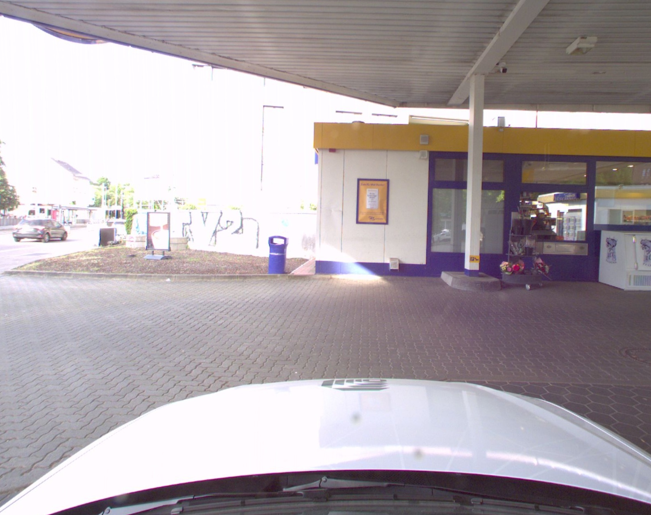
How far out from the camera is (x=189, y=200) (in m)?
38.7

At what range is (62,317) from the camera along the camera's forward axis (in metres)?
6.77

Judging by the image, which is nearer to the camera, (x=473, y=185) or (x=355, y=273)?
(x=473, y=185)

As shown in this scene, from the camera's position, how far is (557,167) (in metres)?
9.63

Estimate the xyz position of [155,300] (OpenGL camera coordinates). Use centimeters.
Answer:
(-314, -77, -767)

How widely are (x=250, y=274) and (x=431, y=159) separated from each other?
5.04m

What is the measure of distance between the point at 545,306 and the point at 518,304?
41 cm

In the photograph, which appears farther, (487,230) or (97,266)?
(97,266)

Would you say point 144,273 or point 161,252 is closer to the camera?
point 144,273

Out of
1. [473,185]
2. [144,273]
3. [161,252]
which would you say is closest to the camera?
[473,185]

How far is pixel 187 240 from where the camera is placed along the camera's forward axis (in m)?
19.2

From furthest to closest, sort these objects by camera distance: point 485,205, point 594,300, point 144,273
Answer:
point 144,273
point 485,205
point 594,300

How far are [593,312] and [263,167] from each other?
36.4 metres

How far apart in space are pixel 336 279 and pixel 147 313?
4.05 meters

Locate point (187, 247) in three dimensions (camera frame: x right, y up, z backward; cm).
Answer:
(-645, 51, -1927)

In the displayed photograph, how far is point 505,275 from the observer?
803 centimetres

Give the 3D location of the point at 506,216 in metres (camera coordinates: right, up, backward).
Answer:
(4.24, 0.94, -8.98)

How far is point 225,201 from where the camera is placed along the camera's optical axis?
39320mm

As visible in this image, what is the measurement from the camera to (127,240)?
19906 mm

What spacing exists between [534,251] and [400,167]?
11.4 ft

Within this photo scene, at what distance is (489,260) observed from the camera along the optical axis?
911 centimetres

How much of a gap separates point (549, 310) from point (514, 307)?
0.55m

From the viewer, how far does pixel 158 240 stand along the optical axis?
1337cm
